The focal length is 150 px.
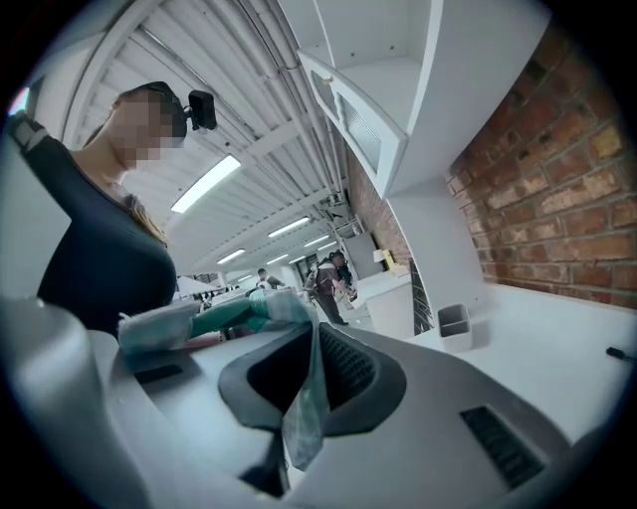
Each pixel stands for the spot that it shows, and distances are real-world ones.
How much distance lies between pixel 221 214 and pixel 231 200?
19.10 inches

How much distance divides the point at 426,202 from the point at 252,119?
77.62 inches

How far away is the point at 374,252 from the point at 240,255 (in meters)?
3.723

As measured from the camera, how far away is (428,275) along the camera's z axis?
437mm

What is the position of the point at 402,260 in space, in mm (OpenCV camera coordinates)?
(973, 95, 1590)

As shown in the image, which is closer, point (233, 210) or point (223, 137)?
point (223, 137)

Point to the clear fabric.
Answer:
(306, 413)

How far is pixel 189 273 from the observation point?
3602mm

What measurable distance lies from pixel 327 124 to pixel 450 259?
174.3 centimetres

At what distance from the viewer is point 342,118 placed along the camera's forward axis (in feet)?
1.399

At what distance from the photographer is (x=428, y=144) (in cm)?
23.5

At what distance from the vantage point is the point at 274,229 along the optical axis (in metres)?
3.984

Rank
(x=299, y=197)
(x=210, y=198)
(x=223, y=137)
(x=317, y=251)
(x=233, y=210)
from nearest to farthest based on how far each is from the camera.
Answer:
(x=223, y=137), (x=210, y=198), (x=233, y=210), (x=299, y=197), (x=317, y=251)

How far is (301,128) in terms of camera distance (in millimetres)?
1309

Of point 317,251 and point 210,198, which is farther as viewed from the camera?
point 317,251

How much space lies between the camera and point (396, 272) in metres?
1.589

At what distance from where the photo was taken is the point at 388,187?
408mm

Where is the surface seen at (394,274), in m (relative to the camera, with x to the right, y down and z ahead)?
(0.949, 0.274, 1.728)
